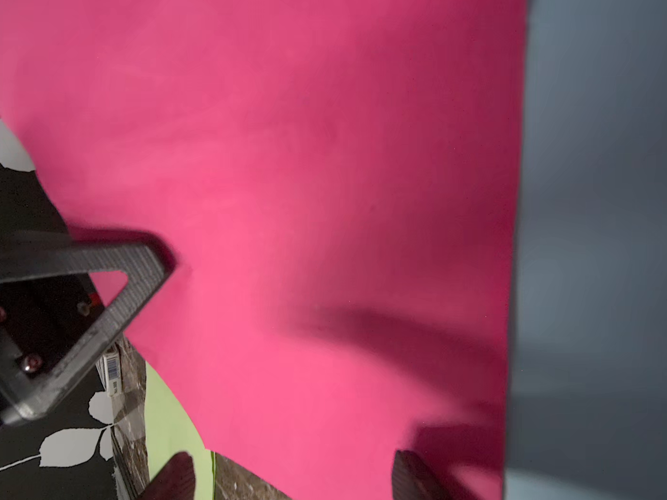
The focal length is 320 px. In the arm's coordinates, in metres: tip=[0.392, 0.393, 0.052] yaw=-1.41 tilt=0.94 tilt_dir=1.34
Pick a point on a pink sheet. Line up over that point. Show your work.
Pink sheet: pixel (289, 126)
Spot straight below the gripper: (354, 427)
Gap right in the picture ≈ 0.002 m
Gap up in the picture ≈ 0.087 m
Picture right, in the arm's axes = (cos(yaw), sin(yaw)) = (cos(-1.41), sin(-1.41)) = (0.160, -0.987)
Picture up, in the arm's axes = (-sin(yaw), cos(yaw)) = (0.987, 0.160)
Move = gap right × picture right + gap up × picture up = 0.002 × (0.160, -0.987) + 0.087 × (0.987, 0.160) = (0.086, 0.012) m
Goal = tip + move = (0.392, 0.393) + (0.086, 0.012) = (0.478, 0.405) m
Length of the move = √(0.086² + 0.012²) = 0.087 m
Lined up already (within 0.02 m)? 0.087 ≥ 0.02, so no
